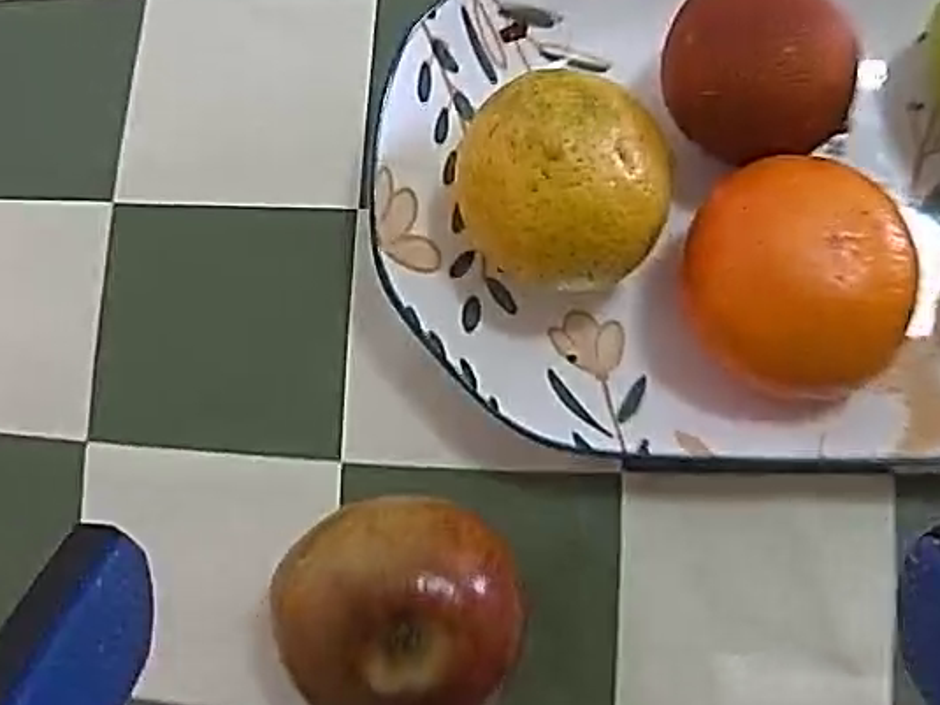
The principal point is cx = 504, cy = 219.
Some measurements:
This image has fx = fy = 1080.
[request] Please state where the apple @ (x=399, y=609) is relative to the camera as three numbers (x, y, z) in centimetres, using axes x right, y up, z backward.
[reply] -2.8, -8.6, -23.8
